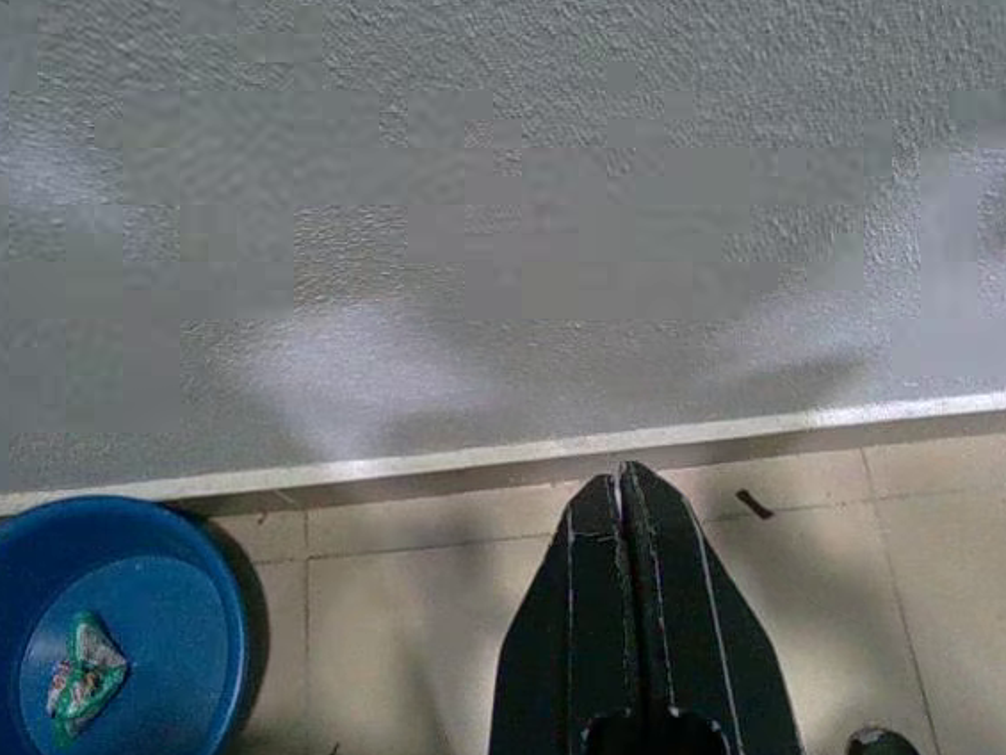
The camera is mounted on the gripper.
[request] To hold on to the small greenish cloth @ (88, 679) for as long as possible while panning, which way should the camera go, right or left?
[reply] Left
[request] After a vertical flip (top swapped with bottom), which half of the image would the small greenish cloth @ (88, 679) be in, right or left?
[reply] Left
